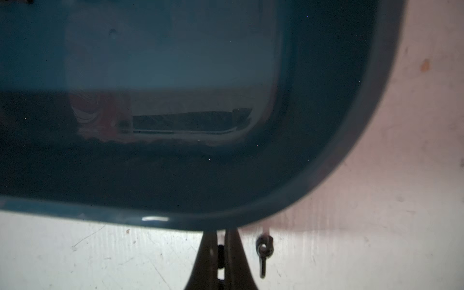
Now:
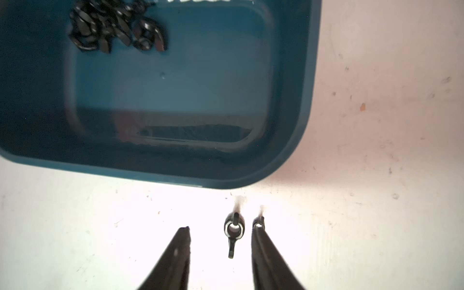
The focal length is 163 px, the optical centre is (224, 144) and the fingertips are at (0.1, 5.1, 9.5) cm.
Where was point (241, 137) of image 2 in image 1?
[236, 122]
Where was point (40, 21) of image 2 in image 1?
out of view
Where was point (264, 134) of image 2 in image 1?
[272, 114]
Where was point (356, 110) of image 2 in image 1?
[414, 71]
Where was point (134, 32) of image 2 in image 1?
out of view
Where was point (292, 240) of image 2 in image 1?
[312, 264]
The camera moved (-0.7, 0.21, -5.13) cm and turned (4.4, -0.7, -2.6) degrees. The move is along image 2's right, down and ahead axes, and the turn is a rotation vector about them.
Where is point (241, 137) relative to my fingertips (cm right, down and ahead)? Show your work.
Same point in image 1: (236, 122)
Lens distortion: small
Corrected for the turn = (236, 122) rotated by (-4.4, 0.7, 2.6) degrees = (239, 135)
Disparity in x = 239 - 241 = -2 px, too small to triangulate
Depth by eye: about 15.8 cm
Right of the camera = (x - centre x) * depth / focal length = (241 - 224) * 15.8 / 163 = 1.6 cm
Down from the camera = (y - centre y) * depth / focal length = (137 - 144) * 15.8 / 163 = -0.7 cm
Offset = (right, down, depth) - fingertips = (1.6, -0.7, 15.8) - (0.1, 5.1, 9.5) = (1.5, -5.8, 6.3) cm
Between the fingers? no
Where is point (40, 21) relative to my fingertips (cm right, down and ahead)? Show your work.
Same point in image 1: out of view, so can't triangulate
Depth by eye: about 15.5 cm
Right of the camera: about -17.5 cm
Down from the camera: about -11.1 cm
Offset = (right, down, depth) - fingertips = (-17.5, -11.1, 15.5) - (0.1, 5.1, 9.5) = (-17.6, -16.2, 6.0) cm
Between the fingers? no
